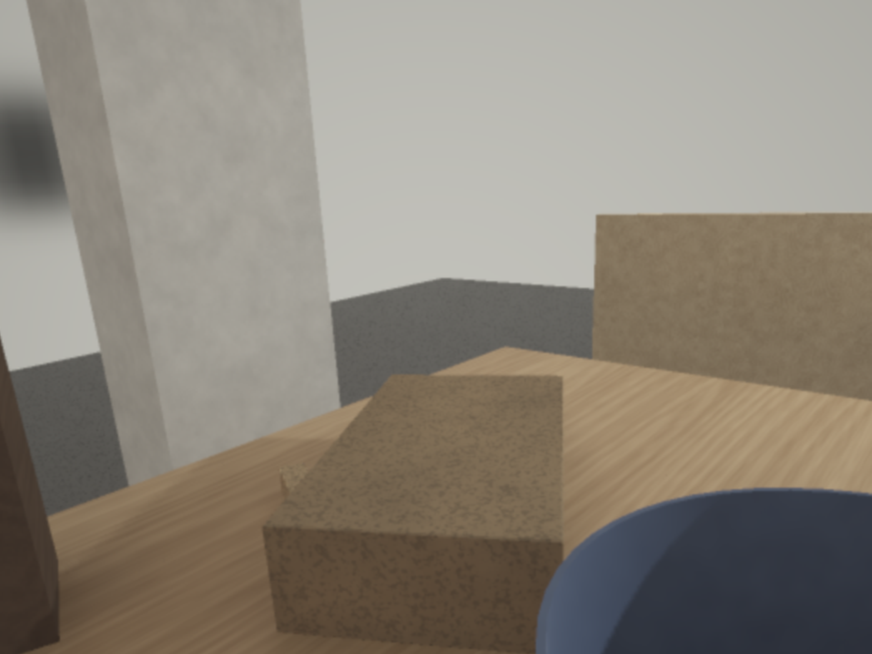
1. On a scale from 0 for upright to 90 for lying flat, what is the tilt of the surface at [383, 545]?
0°
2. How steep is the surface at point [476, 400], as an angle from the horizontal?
0°
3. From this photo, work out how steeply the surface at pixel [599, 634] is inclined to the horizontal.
84°
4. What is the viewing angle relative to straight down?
78°
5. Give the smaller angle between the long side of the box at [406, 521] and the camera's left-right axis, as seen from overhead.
80°
